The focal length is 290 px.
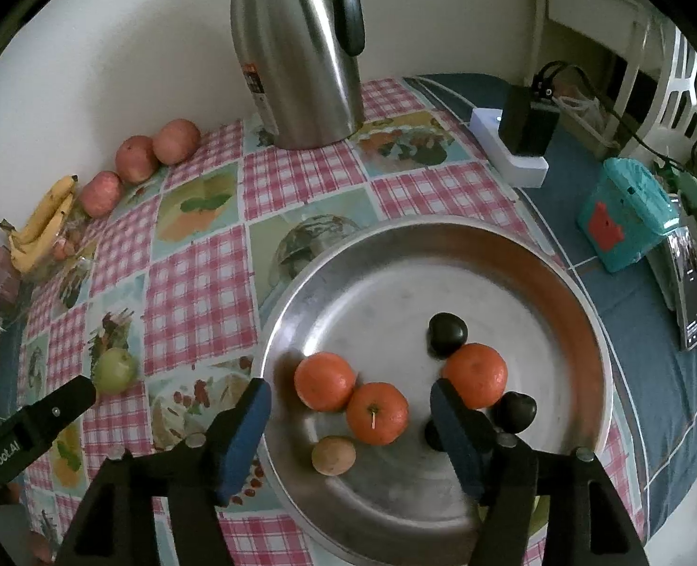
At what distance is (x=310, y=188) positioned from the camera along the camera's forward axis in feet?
0.863

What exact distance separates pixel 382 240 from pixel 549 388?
0.156 metres

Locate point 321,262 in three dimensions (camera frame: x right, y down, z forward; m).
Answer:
(-0.017, -0.013, 0.185)

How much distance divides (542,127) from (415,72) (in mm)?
287

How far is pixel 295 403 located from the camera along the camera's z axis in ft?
0.545

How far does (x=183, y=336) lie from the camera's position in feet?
0.688

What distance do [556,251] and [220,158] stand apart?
38.6cm

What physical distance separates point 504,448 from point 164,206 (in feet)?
1.250

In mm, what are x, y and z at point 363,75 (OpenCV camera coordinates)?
(23, -326, 366)

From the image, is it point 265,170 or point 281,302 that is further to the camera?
point 265,170

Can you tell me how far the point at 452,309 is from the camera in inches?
7.52

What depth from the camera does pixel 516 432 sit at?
0.135m

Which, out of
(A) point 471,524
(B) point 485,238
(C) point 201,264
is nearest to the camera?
(A) point 471,524

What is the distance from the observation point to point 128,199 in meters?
0.334

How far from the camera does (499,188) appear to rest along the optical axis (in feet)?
0.781

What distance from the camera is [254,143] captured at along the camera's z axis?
32.9 cm

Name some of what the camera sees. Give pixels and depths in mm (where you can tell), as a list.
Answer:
- small brown fruit (334, 455): 140 mm
- phone (692, 291)
- teal box (628, 220)
- steel plate (444, 258): 199 mm
- white power strip (521, 170): 223 mm

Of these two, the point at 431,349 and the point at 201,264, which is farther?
the point at 201,264
